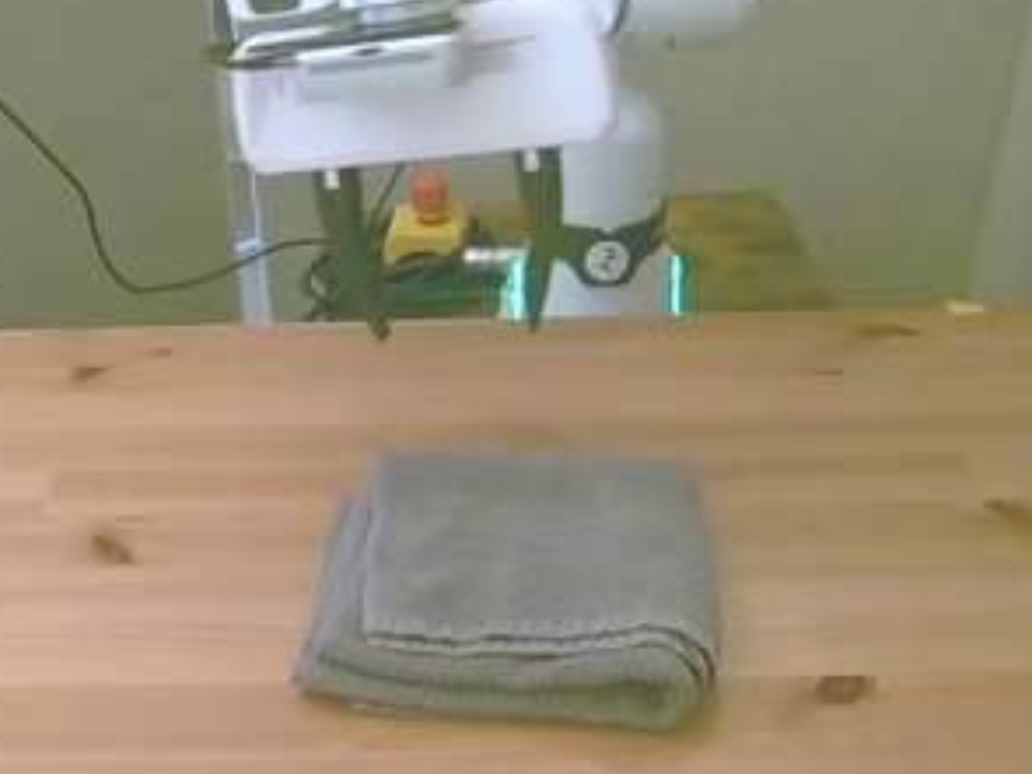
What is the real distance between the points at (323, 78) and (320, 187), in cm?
5.8
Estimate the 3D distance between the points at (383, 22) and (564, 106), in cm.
9.7
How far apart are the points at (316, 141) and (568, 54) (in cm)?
14.0
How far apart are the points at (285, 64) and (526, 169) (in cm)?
13.6
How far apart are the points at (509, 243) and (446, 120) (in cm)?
7.0
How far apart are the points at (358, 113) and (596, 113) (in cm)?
12.2
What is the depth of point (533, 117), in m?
0.676
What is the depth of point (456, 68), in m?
0.682
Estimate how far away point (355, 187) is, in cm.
74.4
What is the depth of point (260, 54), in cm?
70.9
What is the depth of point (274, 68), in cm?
71.4
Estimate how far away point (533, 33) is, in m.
0.661
